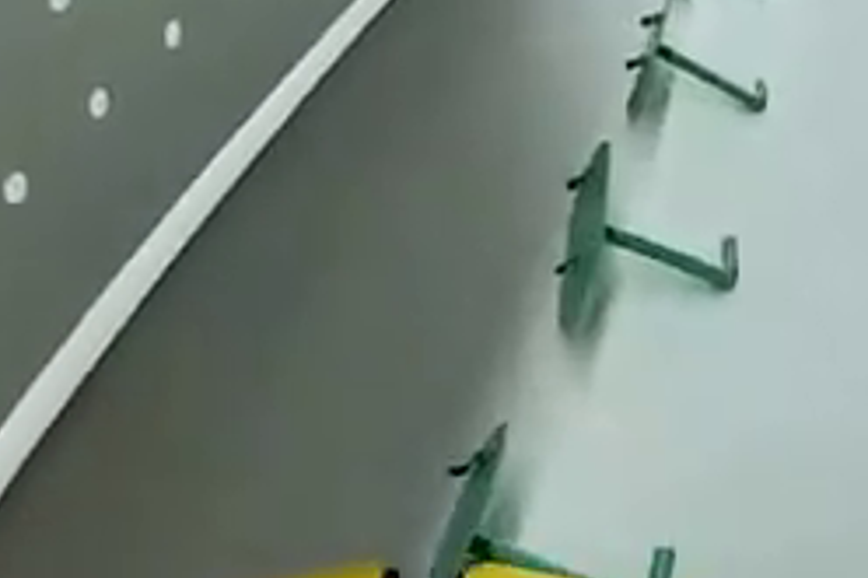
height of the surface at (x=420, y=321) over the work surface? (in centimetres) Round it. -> It's 0 centimetres up.
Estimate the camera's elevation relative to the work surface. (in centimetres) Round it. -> It's 13 centimetres up.
